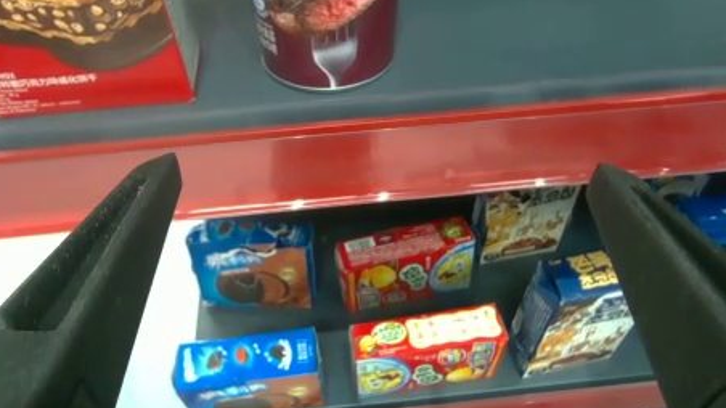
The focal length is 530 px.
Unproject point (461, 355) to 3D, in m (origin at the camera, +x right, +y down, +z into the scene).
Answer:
(0.090, 0.140, 0.486)

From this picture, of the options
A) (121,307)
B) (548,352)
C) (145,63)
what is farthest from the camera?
(548,352)

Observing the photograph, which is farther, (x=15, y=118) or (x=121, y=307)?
(x=15, y=118)

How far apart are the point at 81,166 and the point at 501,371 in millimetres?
437

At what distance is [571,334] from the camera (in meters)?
0.478

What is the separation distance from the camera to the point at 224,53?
25.2cm

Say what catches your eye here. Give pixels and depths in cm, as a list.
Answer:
- waffle box [53,0]: 19.0 cm

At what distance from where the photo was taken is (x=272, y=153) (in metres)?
0.228

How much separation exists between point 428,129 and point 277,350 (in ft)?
0.986

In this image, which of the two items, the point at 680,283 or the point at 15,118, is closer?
the point at 680,283

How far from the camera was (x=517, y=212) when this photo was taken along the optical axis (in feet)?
1.829

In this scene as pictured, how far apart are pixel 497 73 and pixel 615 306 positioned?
11.75 inches

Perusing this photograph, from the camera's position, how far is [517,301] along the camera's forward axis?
571 mm

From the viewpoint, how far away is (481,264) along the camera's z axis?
23.57 inches

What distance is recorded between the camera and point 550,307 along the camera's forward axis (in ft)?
1.460

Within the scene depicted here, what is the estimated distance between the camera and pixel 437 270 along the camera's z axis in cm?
55.2

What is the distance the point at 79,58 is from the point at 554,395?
0.496 m

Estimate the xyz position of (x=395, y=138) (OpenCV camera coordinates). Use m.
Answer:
(0.014, -0.029, 0.232)
